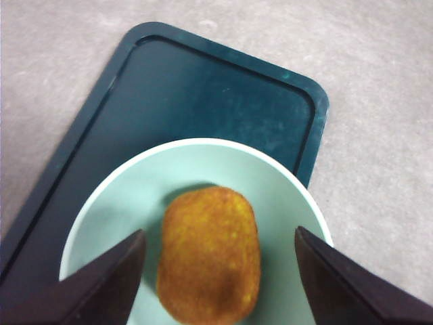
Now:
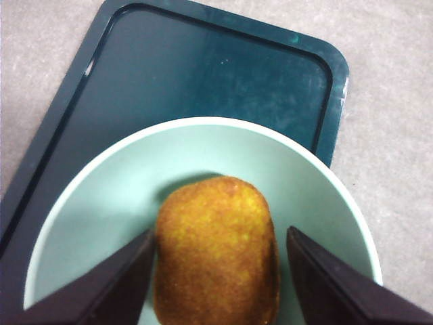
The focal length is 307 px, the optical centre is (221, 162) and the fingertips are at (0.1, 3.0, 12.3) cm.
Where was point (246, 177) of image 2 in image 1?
[237, 187]
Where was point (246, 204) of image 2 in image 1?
[236, 209]
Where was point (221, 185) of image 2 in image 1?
[217, 193]
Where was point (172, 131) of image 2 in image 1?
[178, 149]
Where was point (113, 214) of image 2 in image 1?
[127, 213]
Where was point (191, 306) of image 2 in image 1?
[189, 288]
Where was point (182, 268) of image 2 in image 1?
[182, 257]
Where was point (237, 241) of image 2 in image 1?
[228, 238]
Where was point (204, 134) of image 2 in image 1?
[208, 152]
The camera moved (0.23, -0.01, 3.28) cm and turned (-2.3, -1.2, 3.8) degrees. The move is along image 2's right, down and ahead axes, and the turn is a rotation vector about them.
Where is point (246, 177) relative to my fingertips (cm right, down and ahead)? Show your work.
In image 1: (237, 187)
Lens distortion: small
Without the rotation = (237, 187) rotated by (2.3, 1.2, -3.8) degrees = (245, 173)
Parallax in y = 173 − 177 = -4 px, too small to triangulate
Estimated depth ≈ 14.4 cm
Right of the camera = (x − centre x) × depth / focal length = (246 − 221) × 14.4 / 307 = 1.2 cm
Down from the camera = (y − centre y) × depth / focal length = (177 − 162) × 14.4 / 307 = 0.7 cm
From the fingertips = (right, down, depth) − fingertips = (1.2, 0.7, 14.4) − (0.1, 3.0, 12.3) = (1.1, -2.3, 2.1) cm
Would the fingertips close on that exact spot? no
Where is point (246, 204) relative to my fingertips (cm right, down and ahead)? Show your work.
In image 1: (236, 209)
Lens distortion: small
Without the rotation = (236, 209) rotated by (2.3, 1.2, -3.8) degrees = (245, 195)
Parallax in y = 195 − 204 = -9 px, too small to triangulate
Estimated depth ≈ 12.7 cm
Right of the camera = (x − centre x) × depth / focal length = (246 − 221) × 12.7 / 307 = 1.0 cm
Down from the camera = (y − centre y) × depth / focal length = (204 − 162) × 12.7 / 307 = 1.7 cm
From the fingertips = (right, down, depth) − fingertips = (1.0, 1.7, 12.7) − (0.1, 3.0, 12.3) = (0.9, -1.3, 0.4) cm
Would the fingertips close on that exact spot? maybe
